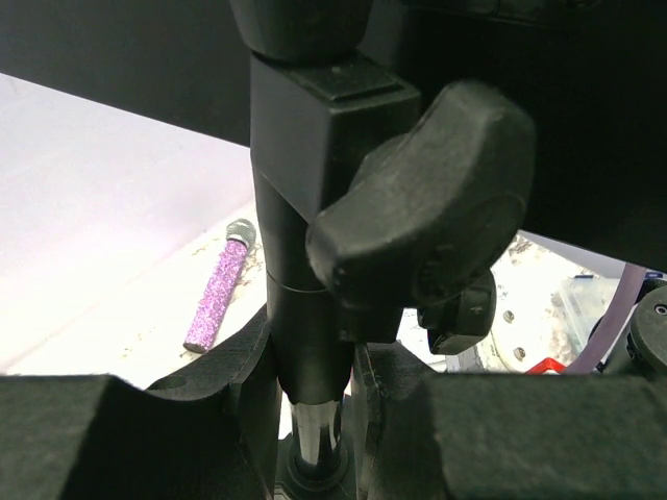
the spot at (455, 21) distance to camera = 6.6 centimeters
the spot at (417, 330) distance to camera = 59.5 centimeters
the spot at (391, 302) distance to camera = 5.4 centimeters
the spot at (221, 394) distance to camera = 6.4 centimeters
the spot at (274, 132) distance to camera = 6.5 centimeters
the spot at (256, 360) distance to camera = 8.9 centimeters
